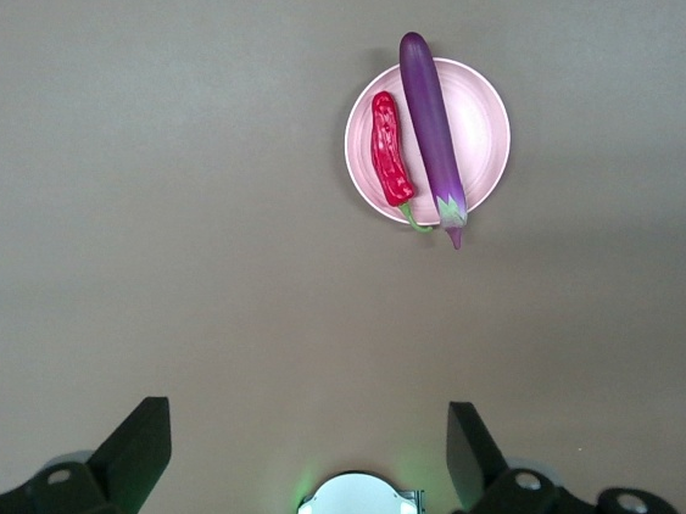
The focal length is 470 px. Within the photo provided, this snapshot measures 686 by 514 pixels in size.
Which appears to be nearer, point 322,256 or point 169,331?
point 322,256

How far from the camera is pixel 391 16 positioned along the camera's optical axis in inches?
21.74

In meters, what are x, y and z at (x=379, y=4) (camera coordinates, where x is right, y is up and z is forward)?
(0.043, 0.297, 0.549)

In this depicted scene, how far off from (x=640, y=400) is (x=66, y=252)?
84.5 cm

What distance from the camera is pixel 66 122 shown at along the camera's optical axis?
60.1 centimetres

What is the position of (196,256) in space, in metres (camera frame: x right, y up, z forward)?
(-0.201, 0.001, 0.647)

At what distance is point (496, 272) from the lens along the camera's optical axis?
0.64 meters

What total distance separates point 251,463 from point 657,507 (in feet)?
2.40

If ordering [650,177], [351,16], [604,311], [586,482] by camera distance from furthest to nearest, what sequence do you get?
[586,482]
[604,311]
[650,177]
[351,16]

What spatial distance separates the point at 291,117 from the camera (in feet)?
1.94

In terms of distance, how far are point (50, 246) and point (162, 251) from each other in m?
0.16

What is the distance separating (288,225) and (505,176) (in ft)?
0.94

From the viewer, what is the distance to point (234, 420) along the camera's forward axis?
72.1 cm

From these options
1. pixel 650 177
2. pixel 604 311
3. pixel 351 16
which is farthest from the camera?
pixel 604 311

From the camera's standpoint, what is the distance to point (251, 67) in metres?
0.57

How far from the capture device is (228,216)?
62.9 cm

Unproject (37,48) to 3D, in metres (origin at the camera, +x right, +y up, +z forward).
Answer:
(-0.381, 0.260, 0.576)

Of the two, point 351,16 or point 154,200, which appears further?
point 154,200

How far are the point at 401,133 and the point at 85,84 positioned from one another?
403mm

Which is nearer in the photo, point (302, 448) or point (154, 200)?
point (154, 200)

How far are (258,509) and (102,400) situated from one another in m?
0.30

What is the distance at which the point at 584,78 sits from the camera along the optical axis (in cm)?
56.3

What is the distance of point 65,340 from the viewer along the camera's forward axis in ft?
2.27
